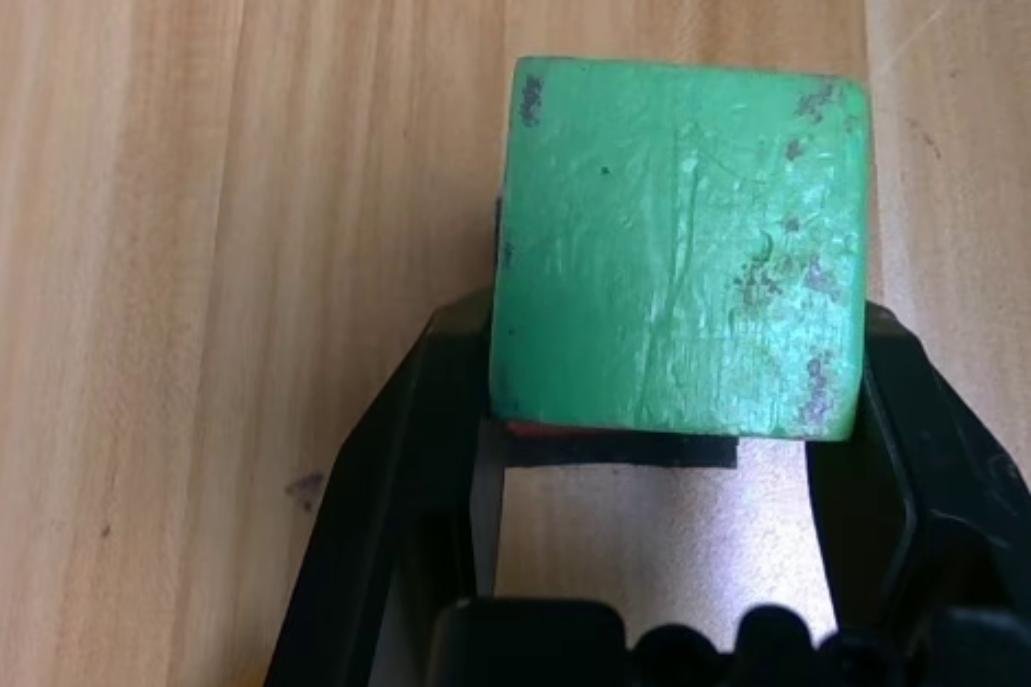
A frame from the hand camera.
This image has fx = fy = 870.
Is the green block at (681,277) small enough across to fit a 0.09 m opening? Yes.
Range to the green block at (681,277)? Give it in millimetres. Approx. 90 mm.
